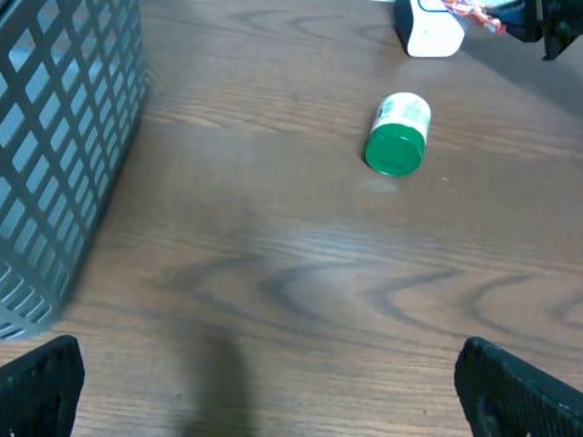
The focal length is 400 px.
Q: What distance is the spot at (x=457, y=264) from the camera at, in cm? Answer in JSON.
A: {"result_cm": 45.4}
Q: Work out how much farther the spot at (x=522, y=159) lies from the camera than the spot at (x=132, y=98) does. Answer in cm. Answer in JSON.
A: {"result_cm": 12.5}
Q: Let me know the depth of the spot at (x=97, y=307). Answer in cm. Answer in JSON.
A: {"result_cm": 36.8}
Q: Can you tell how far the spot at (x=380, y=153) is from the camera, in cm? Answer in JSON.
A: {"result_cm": 47.9}
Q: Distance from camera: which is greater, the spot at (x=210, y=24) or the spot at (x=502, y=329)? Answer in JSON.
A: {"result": "spot at (x=210, y=24)"}
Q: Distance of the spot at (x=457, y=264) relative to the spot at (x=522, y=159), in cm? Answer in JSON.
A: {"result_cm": 20.9}
